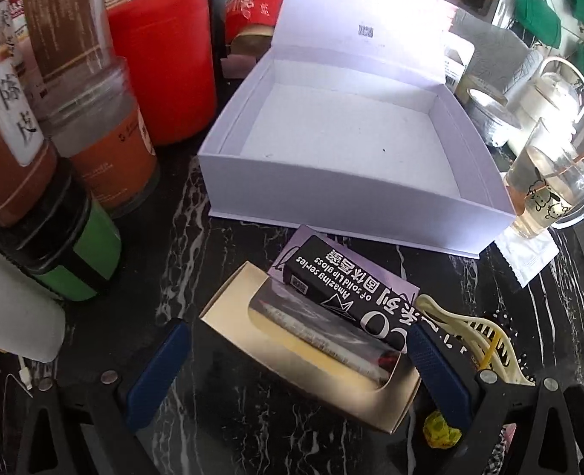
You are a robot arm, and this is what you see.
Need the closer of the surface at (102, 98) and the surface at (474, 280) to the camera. surface at (102, 98)
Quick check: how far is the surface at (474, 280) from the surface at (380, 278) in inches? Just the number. 3.8
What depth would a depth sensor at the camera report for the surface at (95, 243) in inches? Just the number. 5.1
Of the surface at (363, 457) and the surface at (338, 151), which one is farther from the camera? surface at (338, 151)
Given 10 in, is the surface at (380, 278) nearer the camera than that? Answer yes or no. Yes.
